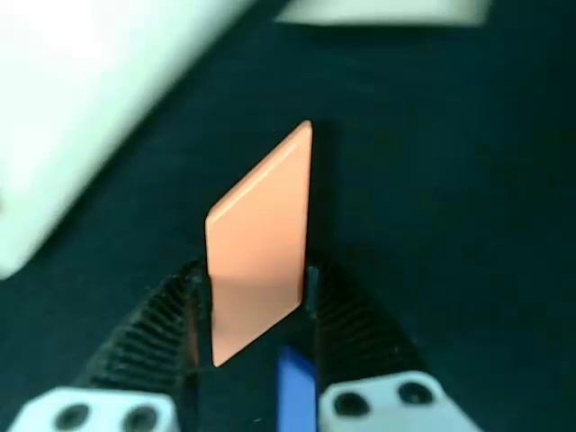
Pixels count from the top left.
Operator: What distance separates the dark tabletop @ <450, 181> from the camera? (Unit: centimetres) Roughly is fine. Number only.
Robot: 11
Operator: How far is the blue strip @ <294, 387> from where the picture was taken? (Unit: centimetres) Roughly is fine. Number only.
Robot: 14
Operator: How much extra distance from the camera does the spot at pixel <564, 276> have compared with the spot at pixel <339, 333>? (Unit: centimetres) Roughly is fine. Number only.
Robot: 4
